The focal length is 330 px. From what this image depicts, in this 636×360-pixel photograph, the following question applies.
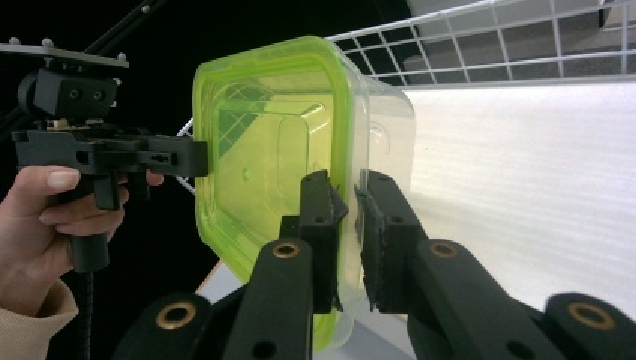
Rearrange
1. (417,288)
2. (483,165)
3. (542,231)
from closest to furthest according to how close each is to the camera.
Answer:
(417,288) < (542,231) < (483,165)

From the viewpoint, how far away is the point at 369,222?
0.085 metres

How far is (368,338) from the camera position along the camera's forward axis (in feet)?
1.158

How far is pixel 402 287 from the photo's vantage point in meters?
0.075

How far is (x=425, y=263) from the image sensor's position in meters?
0.063

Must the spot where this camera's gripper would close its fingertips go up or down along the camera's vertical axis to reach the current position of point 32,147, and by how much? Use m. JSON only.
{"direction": "up", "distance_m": 0.026}

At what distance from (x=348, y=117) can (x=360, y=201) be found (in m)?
0.025

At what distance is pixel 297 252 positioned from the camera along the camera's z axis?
6.8cm

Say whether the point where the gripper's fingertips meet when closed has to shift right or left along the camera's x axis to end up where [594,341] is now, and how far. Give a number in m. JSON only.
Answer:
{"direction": "right", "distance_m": 0.032}

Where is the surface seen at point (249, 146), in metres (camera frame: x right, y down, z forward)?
(-0.043, -0.021, 0.206)

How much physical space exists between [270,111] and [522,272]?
26.8 centimetres

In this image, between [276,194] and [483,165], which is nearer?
[276,194]

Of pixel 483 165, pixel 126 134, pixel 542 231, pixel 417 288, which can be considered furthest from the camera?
pixel 483 165

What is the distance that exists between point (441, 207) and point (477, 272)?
33.9 centimetres

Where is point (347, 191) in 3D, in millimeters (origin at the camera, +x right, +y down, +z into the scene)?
(9, 4, 99)

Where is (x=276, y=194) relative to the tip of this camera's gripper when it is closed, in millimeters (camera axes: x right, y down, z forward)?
(-34, 2, 87)

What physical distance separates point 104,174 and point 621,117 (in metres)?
0.459

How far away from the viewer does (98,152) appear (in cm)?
19.8

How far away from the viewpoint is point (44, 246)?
256 mm

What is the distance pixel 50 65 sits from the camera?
0.221 metres

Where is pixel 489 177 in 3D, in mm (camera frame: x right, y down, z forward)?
(195, -2, 367)

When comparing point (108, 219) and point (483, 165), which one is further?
point (483, 165)

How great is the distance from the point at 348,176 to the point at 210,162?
0.531 ft

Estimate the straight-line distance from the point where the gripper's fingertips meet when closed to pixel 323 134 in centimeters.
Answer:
7.0

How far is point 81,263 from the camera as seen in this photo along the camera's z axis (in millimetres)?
263

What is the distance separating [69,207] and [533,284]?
1.249 feet

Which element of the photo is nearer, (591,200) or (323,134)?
(323,134)
